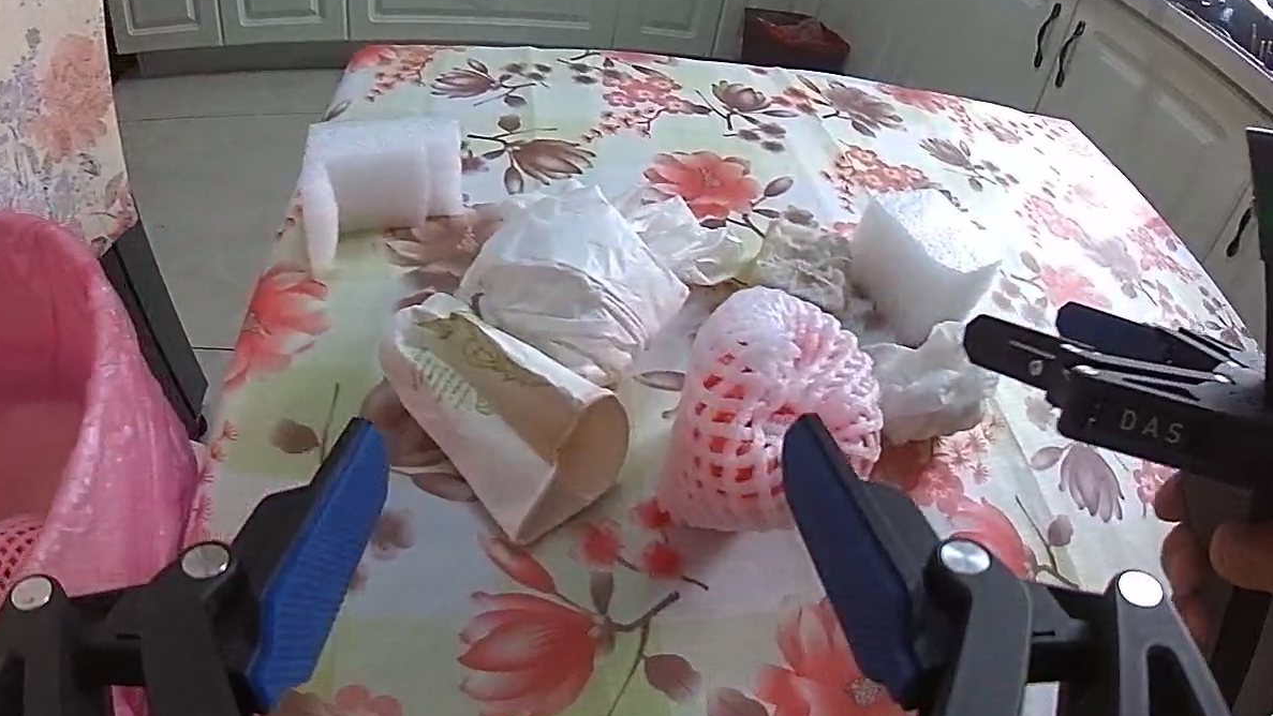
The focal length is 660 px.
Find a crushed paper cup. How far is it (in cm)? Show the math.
Position in the image: (509, 414)
Endpoints: (428, 299), (591, 502)
Apparent size = sqrt((591 - 428)^2 + (502 - 299)^2) = 260 px
Real size ≈ 10.1 cm
Depth = focal length * real size / apparent size = 660 * 10.1 / 260 = 25.6 cm
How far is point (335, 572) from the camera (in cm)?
9.2
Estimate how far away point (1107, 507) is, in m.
0.252
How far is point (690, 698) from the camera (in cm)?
19.0
